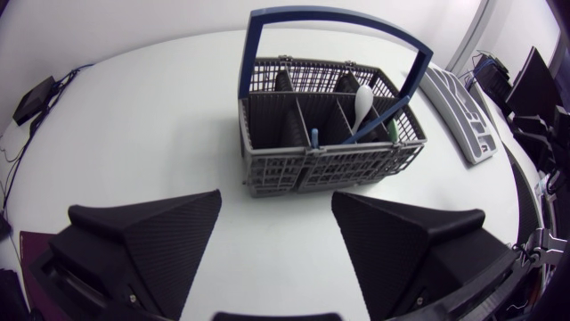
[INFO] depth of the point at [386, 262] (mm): 60
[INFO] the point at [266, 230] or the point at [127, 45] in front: point at [266, 230]
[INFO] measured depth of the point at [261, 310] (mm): 178
